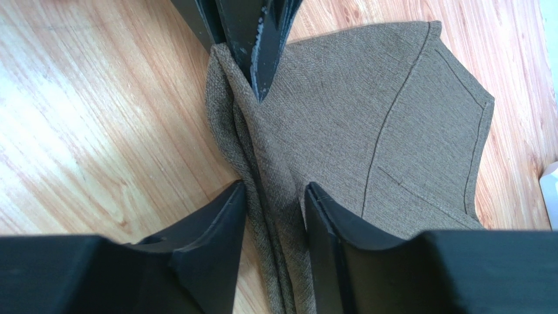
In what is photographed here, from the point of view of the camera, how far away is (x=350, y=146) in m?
0.194

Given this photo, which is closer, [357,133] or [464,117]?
[357,133]

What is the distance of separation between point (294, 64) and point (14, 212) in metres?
0.147

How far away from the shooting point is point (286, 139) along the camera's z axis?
16.5 centimetres

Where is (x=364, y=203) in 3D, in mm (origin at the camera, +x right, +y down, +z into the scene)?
(64, 34, 202)

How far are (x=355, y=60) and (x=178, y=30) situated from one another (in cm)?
12.1

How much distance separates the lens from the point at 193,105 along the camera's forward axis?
14.0 cm

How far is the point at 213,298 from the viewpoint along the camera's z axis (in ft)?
0.257

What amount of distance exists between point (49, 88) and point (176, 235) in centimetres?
8.3

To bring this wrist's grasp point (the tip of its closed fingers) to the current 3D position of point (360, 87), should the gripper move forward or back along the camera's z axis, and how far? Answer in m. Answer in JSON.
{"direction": "forward", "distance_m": 0.051}

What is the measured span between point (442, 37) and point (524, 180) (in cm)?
27.7

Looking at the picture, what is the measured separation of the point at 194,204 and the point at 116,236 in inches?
1.42

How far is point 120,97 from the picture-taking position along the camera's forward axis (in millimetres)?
122

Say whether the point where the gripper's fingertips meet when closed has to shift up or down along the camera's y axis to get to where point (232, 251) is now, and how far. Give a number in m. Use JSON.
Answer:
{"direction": "down", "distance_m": 0.020}

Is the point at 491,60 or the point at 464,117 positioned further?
the point at 491,60

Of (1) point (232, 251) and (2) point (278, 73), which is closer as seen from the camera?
(1) point (232, 251)

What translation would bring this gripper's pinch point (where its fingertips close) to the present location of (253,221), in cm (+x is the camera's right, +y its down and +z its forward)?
(-1.1, 1.9, 0.4)

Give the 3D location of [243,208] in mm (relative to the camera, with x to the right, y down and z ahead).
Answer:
(-16, 26, 139)

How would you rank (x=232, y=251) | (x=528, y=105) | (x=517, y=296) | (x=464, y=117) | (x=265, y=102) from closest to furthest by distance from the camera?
(x=517, y=296) < (x=232, y=251) < (x=265, y=102) < (x=464, y=117) < (x=528, y=105)

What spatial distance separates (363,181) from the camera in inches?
7.94

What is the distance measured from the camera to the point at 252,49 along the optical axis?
109mm

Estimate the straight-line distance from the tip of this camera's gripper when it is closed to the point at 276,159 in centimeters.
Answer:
1.6

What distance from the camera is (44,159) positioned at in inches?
4.24

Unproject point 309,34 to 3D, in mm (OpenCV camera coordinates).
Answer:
(22, -78, 180)

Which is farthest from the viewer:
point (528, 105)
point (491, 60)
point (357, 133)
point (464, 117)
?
point (528, 105)

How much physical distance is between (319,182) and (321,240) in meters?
0.089

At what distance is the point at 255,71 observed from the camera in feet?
0.391
